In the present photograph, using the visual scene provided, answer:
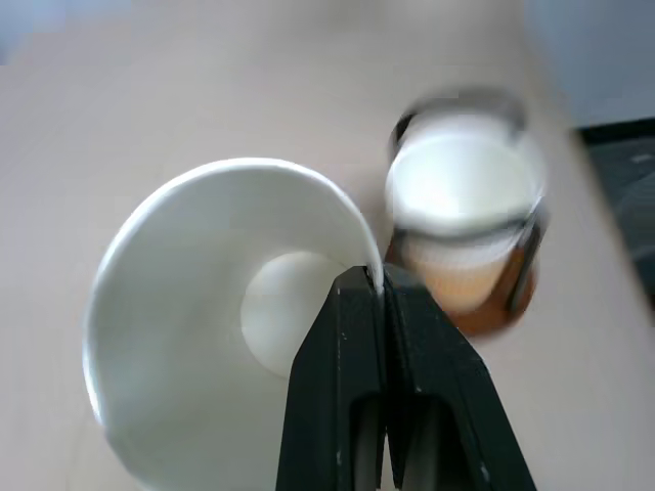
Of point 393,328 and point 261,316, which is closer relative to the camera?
point 393,328

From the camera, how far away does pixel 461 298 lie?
0.24 metres

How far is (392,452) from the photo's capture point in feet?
0.23

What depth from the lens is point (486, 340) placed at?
26.1 centimetres

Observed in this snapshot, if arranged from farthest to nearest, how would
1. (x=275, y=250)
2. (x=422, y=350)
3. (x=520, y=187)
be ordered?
1. (x=520, y=187)
2. (x=275, y=250)
3. (x=422, y=350)

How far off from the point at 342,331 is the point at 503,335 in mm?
227

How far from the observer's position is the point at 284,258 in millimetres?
145

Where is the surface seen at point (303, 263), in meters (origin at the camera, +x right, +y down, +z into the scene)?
(-0.009, 0.006, 0.143)

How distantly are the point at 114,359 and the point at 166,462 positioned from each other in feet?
0.08

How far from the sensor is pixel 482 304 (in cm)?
25.8

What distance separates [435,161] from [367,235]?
14.4cm

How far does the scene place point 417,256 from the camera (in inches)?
8.58

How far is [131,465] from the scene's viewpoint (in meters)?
0.07

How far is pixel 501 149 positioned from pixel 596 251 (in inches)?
5.00

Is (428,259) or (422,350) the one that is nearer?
(422,350)

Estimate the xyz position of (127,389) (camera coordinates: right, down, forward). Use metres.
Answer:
(-0.042, 0.030, 0.085)

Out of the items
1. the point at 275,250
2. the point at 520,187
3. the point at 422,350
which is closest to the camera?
the point at 422,350

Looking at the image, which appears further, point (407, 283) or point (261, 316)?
point (261, 316)

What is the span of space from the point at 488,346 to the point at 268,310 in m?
0.17

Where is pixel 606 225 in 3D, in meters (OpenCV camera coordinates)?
(0.196, -0.015, 0.281)

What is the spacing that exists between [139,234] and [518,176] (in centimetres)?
17.6

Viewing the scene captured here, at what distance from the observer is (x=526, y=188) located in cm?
19.0

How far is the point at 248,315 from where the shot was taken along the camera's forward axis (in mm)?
146
